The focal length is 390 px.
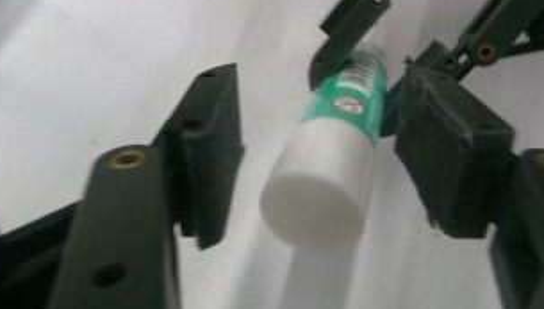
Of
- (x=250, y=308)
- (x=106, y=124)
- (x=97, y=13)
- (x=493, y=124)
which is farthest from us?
(x=97, y=13)

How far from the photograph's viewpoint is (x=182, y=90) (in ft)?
0.62

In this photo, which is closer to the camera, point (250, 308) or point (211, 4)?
point (250, 308)

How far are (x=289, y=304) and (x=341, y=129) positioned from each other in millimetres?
92

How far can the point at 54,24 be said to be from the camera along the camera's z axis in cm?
19.7

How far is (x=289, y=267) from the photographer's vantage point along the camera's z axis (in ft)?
0.55

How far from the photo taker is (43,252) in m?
0.07

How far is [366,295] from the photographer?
165 millimetres

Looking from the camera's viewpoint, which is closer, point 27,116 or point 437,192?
point 437,192

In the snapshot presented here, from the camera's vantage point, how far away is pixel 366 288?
16.7 cm

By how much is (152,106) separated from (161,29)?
0.04 meters

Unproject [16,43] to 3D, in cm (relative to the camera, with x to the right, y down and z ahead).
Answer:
(-12.3, -5.4, 19.1)

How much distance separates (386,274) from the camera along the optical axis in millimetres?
169

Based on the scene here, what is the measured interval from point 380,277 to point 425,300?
0.070 ft

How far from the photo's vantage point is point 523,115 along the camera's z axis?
20.4 cm

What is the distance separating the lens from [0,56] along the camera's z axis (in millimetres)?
188

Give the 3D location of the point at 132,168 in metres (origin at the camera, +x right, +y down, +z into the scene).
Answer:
(-0.027, 0.003, 0.076)

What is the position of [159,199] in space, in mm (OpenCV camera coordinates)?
(-19, 8, 68)

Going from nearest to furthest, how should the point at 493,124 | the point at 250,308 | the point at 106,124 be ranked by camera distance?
the point at 493,124, the point at 250,308, the point at 106,124

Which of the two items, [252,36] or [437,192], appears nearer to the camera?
[437,192]

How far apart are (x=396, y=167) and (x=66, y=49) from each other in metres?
0.17

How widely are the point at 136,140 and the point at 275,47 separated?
0.278 feet

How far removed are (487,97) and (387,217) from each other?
94 millimetres
